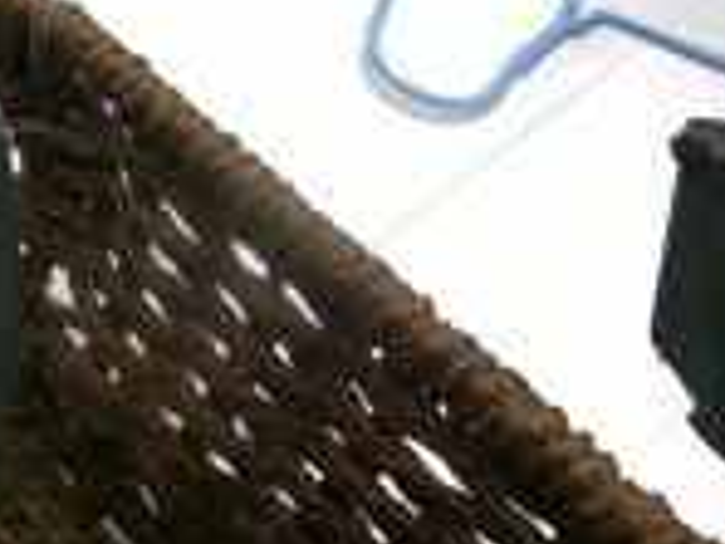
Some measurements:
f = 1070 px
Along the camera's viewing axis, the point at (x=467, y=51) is 36.8 centimeters out.
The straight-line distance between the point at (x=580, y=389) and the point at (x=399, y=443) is 14.8 centimeters.
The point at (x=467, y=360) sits 13.8 centimeters from the camera.
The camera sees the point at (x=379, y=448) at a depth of 15.6 centimeters.
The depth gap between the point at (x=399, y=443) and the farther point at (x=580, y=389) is 13.8 centimeters.
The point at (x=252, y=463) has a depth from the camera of 17.9 centimeters.
